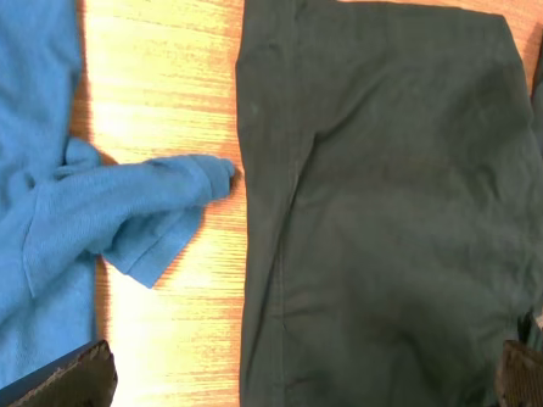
1. Determine how far the end effector tips are from the fabric located at (28, 208).
~8.7 in
